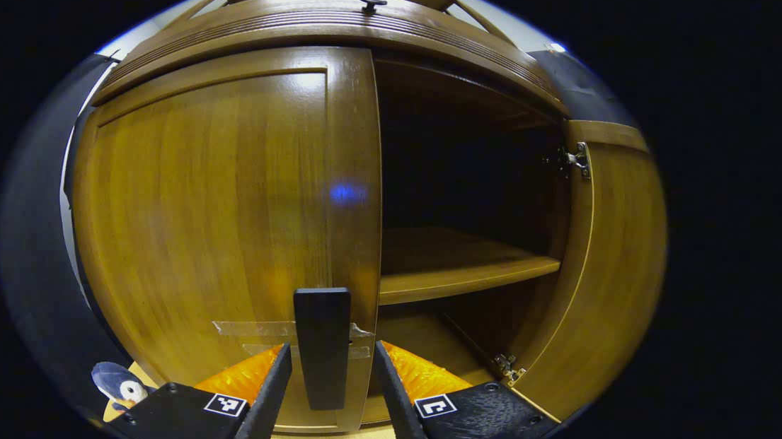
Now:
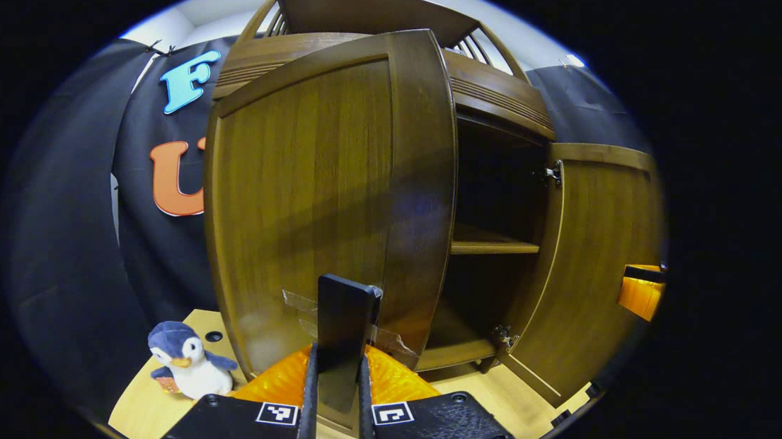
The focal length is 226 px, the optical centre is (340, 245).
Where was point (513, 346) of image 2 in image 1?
[517, 379]
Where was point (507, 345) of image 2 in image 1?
[509, 378]
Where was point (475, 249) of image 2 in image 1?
[478, 282]
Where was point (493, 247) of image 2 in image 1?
[504, 275]
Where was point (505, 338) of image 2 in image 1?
[508, 371]
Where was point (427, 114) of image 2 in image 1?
moved
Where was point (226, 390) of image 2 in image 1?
hidden
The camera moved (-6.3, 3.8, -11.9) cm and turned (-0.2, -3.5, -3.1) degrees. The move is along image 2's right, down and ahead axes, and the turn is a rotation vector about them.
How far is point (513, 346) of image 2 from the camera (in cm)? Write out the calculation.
Match in image 1: (517, 379)
Lens distortion: too large to triangulate
Depth by eye: about 32.9 cm
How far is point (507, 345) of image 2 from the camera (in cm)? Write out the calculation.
Match in image 1: (509, 378)
Lens distortion: too large to triangulate
Depth by eye: about 34.7 cm
